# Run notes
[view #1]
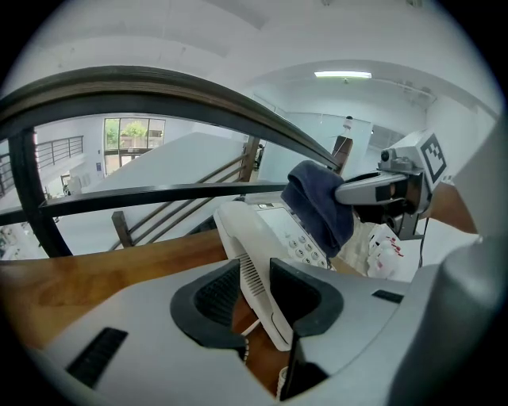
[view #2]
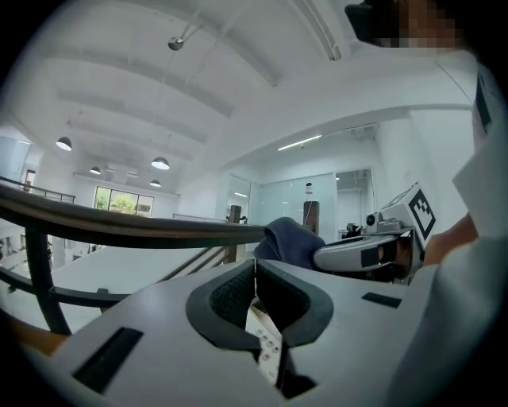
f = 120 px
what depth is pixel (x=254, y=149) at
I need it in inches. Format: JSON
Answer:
{"value_in": 90.7}
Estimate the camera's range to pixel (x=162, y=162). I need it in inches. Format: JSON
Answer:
{"value_in": 125.4}
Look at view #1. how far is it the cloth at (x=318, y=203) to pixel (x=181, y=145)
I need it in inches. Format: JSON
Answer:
{"value_in": 77.0}
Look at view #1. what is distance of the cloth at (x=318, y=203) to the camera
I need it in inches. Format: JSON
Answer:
{"value_in": 6.0}
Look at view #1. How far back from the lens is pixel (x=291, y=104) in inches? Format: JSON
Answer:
{"value_in": 142.0}
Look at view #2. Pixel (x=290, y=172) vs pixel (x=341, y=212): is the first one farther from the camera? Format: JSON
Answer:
{"value": false}
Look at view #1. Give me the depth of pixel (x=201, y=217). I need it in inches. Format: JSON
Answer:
{"value_in": 82.2}
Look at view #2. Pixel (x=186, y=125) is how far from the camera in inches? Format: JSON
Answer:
{"value_in": 138.8}
